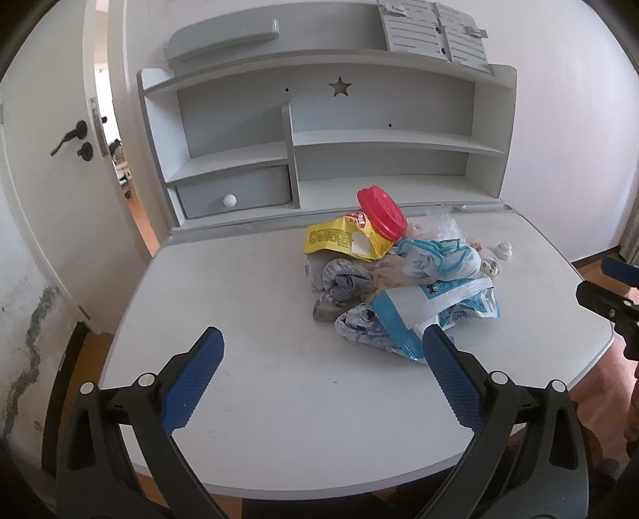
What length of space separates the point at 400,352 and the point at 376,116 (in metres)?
0.50

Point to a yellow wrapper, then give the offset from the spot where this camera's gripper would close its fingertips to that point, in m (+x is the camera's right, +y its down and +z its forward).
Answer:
(339, 238), offset (0.020, -0.057, 0.129)

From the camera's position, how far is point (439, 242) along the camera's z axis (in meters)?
0.20

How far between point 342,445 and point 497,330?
0.700ft

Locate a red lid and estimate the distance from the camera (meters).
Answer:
(382, 212), 0.288 meters

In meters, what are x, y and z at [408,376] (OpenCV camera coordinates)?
(0.084, 0.111, 0.205)

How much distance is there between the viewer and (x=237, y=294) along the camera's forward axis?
30.1 cm

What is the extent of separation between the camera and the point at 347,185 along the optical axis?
0.54 meters

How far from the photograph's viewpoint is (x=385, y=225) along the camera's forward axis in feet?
0.96

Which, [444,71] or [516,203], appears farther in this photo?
[516,203]

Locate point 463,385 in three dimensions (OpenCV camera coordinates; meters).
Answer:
(0.049, 0.043, 0.065)

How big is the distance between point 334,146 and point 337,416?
0.39 m

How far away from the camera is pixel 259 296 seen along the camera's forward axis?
298mm

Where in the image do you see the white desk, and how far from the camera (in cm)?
[259, 379], 21.2 cm

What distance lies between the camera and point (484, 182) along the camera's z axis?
0.52 meters

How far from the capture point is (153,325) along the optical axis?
0.26 metres

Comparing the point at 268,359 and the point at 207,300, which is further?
the point at 207,300

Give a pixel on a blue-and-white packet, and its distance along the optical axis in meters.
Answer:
(439, 307), 0.188 meters

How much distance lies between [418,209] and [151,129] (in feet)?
1.73

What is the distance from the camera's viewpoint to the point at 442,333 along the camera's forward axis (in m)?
0.09

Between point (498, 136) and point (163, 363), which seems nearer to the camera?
point (163, 363)

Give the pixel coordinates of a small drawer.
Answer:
[235,191]

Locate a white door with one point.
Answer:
(51, 159)
